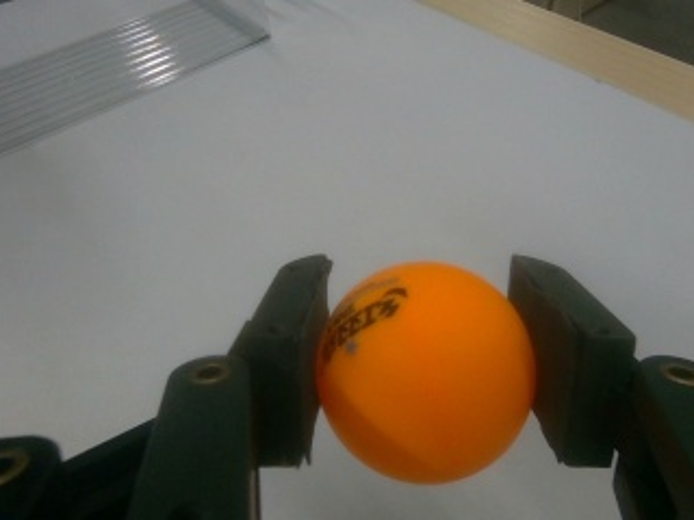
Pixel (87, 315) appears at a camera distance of 20cm.
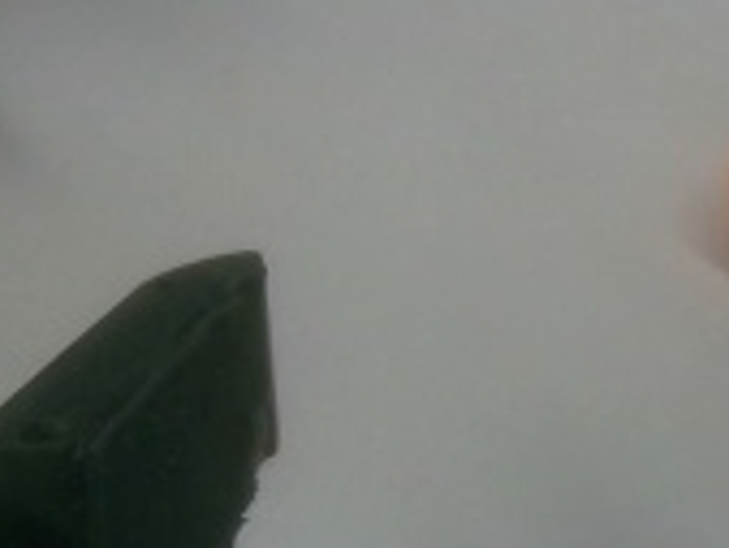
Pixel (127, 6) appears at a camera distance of 35cm.
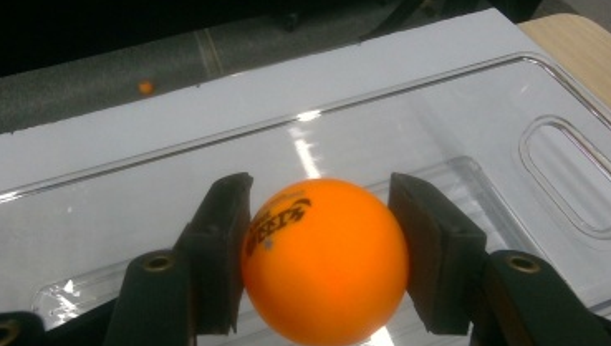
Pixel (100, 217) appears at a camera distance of 19cm.
